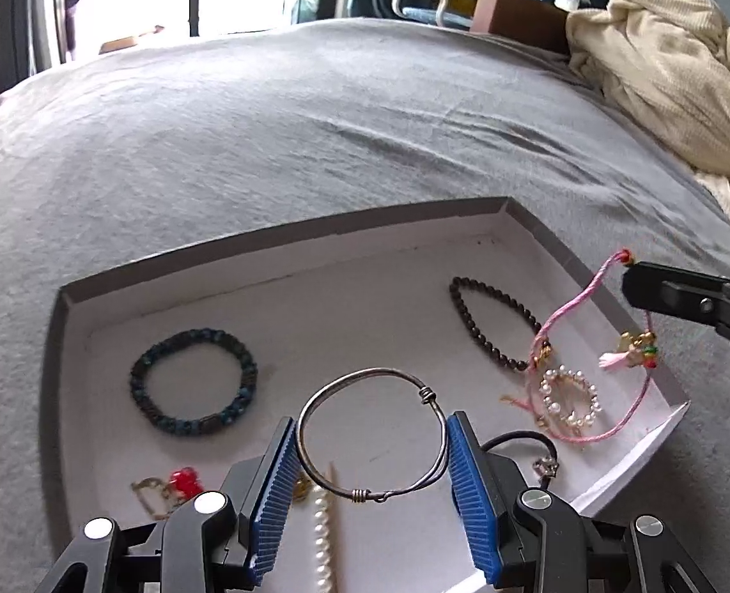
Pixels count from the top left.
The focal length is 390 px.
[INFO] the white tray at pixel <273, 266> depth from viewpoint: 21.7 centimetres
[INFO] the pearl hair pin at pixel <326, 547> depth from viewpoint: 12.8 centimetres
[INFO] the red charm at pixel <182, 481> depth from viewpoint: 12.3 centimetres
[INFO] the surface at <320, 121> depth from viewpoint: 38.7 centimetres
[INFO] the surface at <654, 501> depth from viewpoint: 15.3 centimetres
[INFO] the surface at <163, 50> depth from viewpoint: 57.2 centimetres
